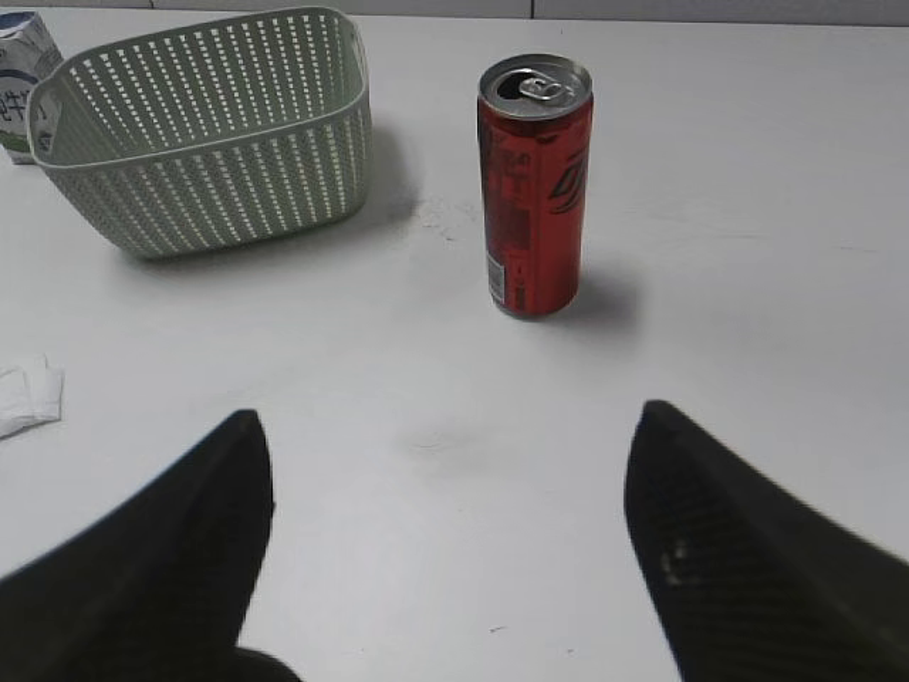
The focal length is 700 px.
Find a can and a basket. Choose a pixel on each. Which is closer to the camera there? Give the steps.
Can: pixel (534, 103), depth ~ 30.6 cm
Basket: pixel (200, 164), depth ~ 38.8 cm
Comparison: 30.6 < 38.8
Closer to the camera: can
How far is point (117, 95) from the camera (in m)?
0.50
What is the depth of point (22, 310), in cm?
44.8
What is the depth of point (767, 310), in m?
0.39
